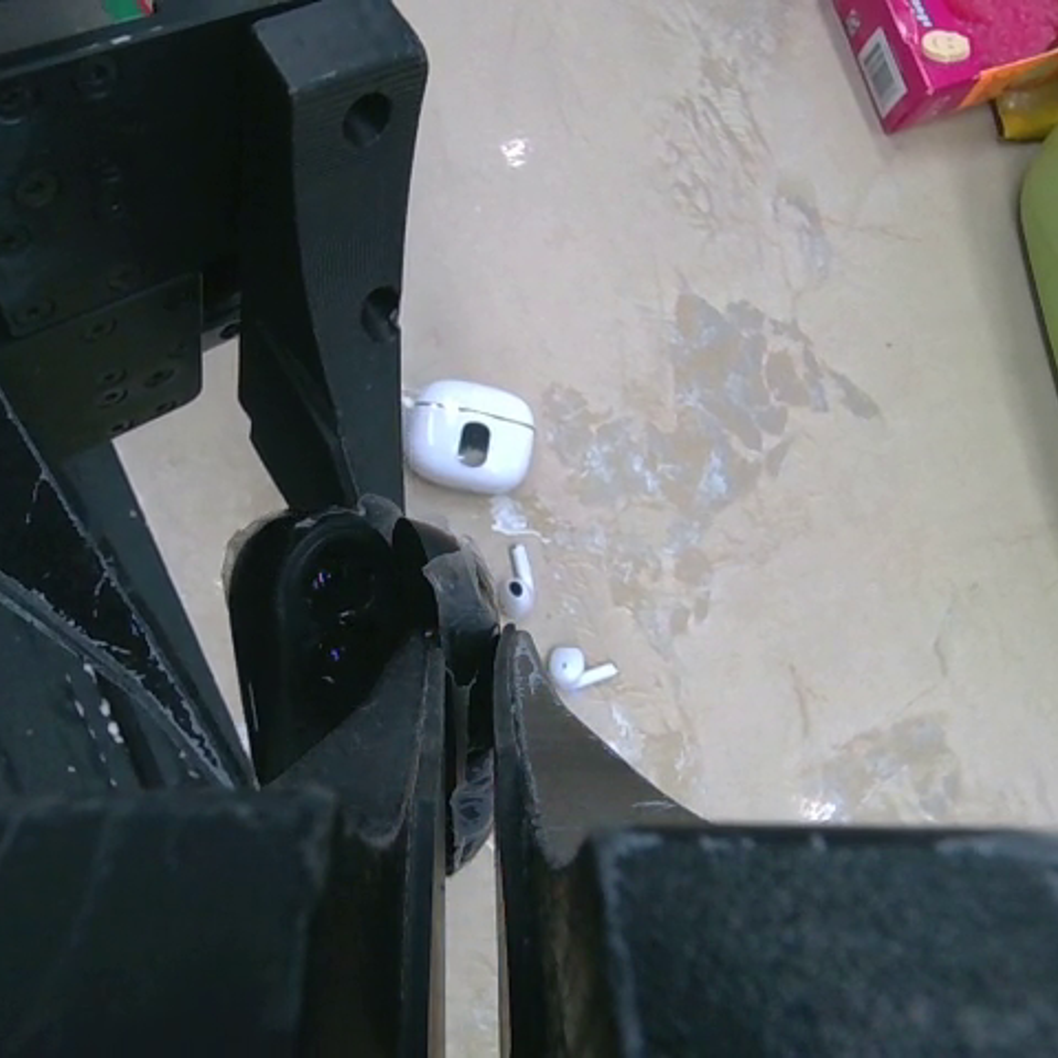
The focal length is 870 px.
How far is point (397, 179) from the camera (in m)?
0.125
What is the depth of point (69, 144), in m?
0.107
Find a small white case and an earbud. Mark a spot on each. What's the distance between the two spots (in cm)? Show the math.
Small white case: at (470, 441), depth ~ 35.9 cm
Earbud: at (563, 660), depth ~ 37.0 cm
Gap in the image plane ~ 10.0 cm
Depth gap = 37.0 - 35.9 = 1.1 cm
Total distance = sqrt(gap in the image plane**2 + depth gap**2) = sqrt(10.0**2 + 1.1**2) = 10.1 cm
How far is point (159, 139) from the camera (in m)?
0.115
